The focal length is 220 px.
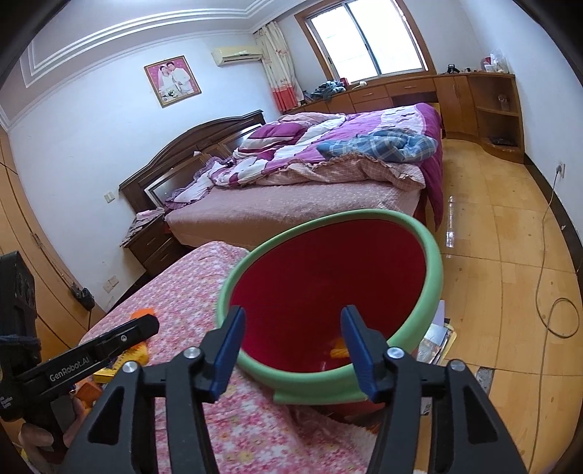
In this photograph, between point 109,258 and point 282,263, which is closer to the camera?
point 282,263

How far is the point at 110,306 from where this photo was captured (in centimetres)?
163.9

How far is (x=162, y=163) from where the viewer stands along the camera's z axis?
6.213 ft

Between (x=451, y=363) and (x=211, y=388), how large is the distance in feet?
0.295

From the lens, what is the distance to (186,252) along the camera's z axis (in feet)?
6.225

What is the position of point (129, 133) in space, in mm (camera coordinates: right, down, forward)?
(-1649, -1213, 1582)

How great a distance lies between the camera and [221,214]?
1074 millimetres

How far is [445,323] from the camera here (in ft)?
1.178

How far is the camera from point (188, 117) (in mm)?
2022

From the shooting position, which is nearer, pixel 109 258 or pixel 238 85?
pixel 109 258

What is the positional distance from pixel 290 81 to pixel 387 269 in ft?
11.684

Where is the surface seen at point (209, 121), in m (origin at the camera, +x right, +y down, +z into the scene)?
(-0.974, -1.544, 2.174)

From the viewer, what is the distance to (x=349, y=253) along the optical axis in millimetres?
332

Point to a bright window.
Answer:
[368,39]

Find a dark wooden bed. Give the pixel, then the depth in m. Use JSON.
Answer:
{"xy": [291, 190], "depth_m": 0.850}

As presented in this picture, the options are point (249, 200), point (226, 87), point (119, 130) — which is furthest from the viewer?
point (226, 87)

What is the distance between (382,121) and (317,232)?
127.4 centimetres

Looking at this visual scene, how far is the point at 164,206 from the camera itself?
6.077 feet

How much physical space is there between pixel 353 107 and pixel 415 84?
905mm
